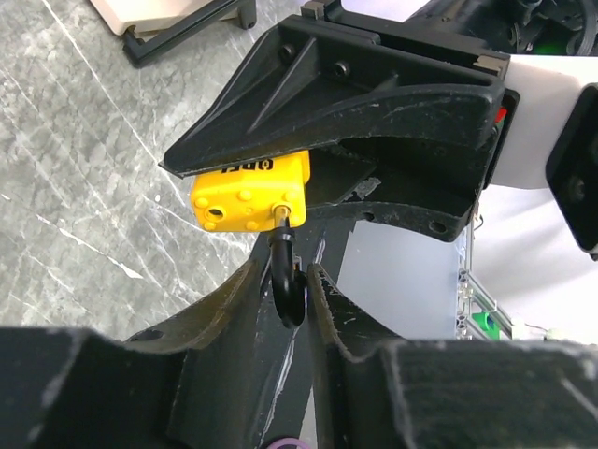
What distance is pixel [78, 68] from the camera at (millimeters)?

376 mm

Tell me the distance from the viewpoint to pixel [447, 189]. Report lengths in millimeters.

161 mm

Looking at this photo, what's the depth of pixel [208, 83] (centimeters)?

49.3 cm

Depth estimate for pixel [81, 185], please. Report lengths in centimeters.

35.2 cm

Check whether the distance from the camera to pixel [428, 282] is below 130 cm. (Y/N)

Y

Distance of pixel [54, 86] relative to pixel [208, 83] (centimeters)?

18.9 cm

